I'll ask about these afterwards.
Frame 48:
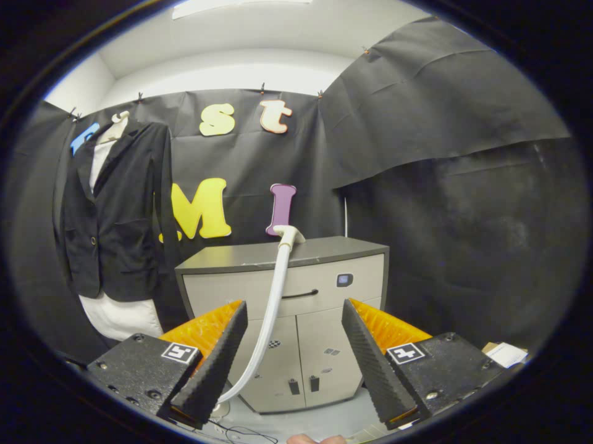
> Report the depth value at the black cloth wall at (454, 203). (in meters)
0.475 meters
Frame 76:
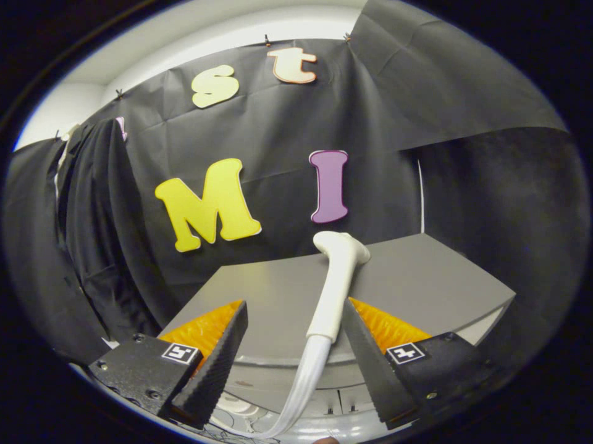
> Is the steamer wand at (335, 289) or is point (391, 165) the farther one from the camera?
point (391, 165)
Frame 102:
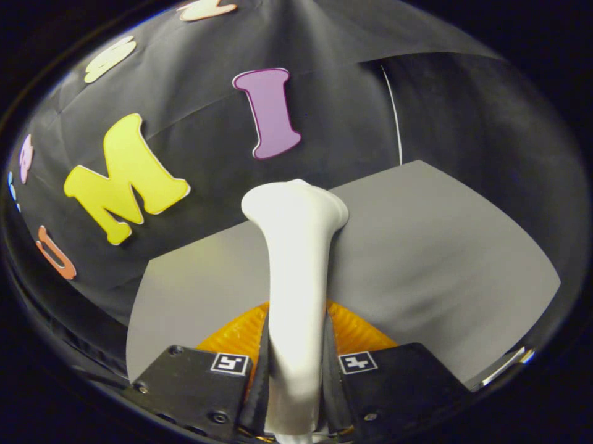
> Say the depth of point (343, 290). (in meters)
0.136 meters
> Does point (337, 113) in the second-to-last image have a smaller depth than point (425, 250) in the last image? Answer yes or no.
no
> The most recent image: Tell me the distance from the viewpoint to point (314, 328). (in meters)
0.097 meters
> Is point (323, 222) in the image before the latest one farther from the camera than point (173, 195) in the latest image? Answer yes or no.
yes
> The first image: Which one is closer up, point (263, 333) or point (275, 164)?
point (263, 333)
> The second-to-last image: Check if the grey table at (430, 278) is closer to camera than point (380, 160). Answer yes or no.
yes
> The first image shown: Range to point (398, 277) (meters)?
0.707 meters
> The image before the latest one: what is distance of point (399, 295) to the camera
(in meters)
0.221 meters
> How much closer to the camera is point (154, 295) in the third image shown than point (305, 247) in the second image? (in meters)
0.545 meters
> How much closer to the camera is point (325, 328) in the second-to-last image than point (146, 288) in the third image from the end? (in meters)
0.212 meters
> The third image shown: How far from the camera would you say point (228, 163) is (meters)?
0.475 meters
